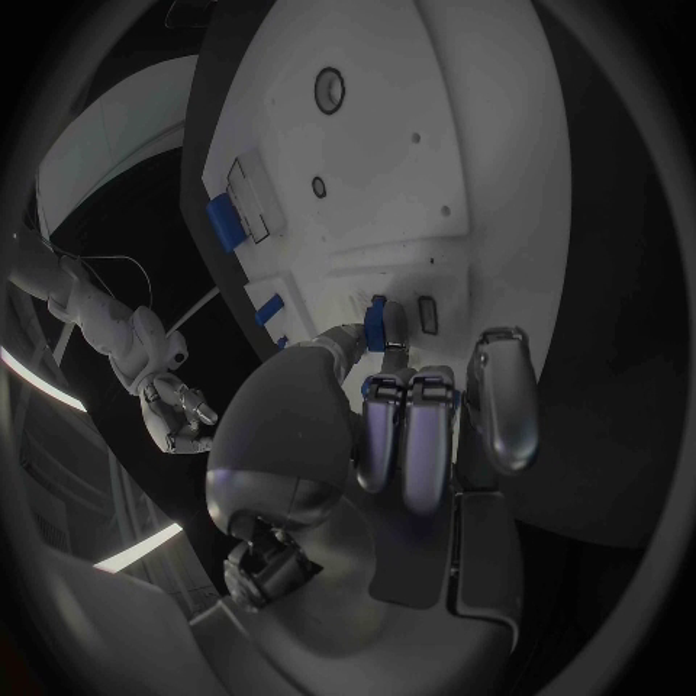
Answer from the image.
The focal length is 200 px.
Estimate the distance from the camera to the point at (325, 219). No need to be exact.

Roughly 5 in from the viewpoint.

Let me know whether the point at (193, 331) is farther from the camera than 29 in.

yes

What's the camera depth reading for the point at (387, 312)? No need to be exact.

Maybe 5 in.

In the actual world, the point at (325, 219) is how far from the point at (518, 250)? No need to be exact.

That's roughly 5 in.

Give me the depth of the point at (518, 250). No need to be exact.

3 in or so.

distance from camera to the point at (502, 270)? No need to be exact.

The camera is 3 in from the point at (502, 270).

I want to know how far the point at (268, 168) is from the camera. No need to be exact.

Estimated at 5 in.

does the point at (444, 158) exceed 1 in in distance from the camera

yes

